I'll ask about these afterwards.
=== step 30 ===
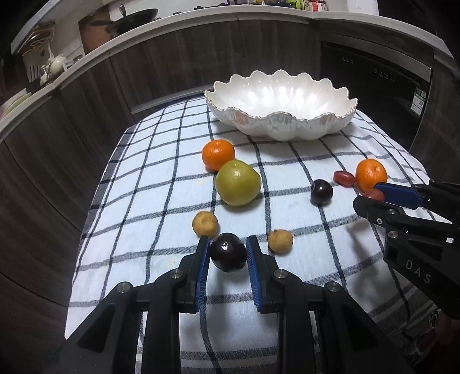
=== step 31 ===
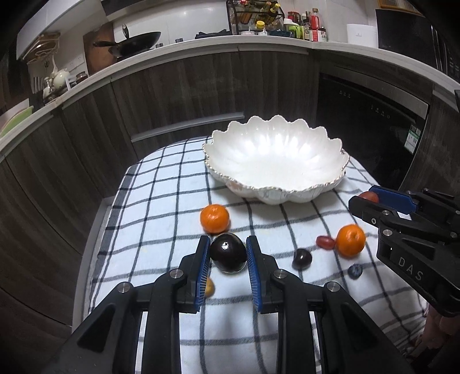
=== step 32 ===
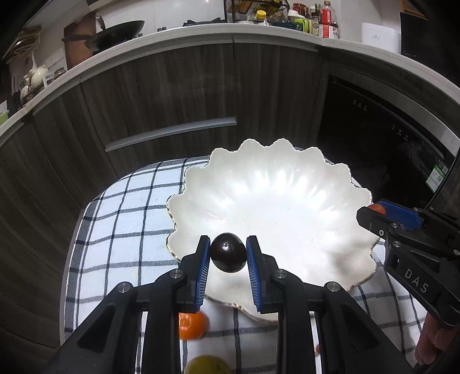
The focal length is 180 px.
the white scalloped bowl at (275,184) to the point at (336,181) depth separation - 0.05 metres
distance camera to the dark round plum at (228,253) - 0.11 metres
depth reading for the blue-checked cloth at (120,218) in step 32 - 0.28 metres
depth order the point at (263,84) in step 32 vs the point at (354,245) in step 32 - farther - the point at (263,84) in step 32
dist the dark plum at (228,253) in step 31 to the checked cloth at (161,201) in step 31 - 0.25 metres
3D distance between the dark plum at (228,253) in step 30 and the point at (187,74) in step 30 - 0.81 metres
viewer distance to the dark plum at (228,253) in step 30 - 0.11 metres
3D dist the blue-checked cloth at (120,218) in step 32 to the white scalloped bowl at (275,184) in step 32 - 0.29 metres
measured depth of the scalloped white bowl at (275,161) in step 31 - 0.38 metres
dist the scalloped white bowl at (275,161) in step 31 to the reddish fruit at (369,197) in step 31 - 0.26 metres
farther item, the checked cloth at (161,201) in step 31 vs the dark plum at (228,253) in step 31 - the checked cloth
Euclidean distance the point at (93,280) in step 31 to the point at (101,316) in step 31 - 0.26 metres
